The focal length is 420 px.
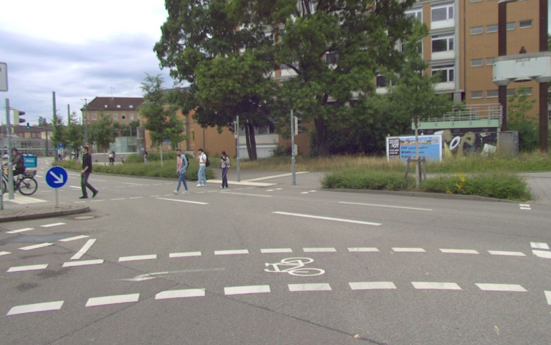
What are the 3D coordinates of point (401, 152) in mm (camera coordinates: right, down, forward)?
(7619, -1152, 25348)

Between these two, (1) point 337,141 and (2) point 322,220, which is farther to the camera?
(1) point 337,141

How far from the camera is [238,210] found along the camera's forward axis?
39.4 feet

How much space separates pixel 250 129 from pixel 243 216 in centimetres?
2522

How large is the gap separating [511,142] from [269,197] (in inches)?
612

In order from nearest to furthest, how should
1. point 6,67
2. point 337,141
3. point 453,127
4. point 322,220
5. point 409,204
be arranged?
point 322,220 → point 6,67 → point 409,204 → point 453,127 → point 337,141

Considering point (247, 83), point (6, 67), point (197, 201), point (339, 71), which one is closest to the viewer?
point (6, 67)

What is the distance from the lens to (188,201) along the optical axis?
15.0 m

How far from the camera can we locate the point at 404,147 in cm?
2518

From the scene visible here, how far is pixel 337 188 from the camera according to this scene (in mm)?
17335

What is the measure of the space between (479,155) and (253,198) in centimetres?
1382

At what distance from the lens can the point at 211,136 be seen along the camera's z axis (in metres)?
51.0

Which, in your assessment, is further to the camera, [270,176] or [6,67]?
[270,176]

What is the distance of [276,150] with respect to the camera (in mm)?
44884

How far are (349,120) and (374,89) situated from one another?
2802mm

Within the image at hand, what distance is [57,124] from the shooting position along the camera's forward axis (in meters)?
56.2

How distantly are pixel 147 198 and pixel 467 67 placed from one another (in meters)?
44.3

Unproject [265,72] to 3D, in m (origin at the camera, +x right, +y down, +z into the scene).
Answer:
(-0.71, -6.80, 29.30)

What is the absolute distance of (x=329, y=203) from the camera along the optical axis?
1366 centimetres

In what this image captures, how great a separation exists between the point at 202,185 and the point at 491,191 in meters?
12.7

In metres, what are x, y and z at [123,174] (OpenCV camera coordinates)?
(-11.58, 0.18, 32.27)

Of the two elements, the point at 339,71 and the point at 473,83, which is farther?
the point at 473,83

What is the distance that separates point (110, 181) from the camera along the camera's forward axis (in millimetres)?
28554
